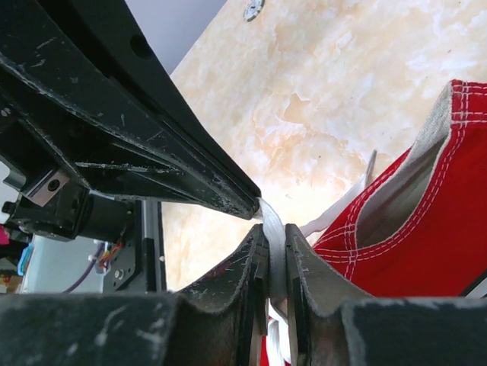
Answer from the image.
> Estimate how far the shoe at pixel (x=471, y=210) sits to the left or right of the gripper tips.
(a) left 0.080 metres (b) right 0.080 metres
(b)
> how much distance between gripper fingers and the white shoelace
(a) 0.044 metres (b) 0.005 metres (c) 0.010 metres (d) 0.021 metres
(d)
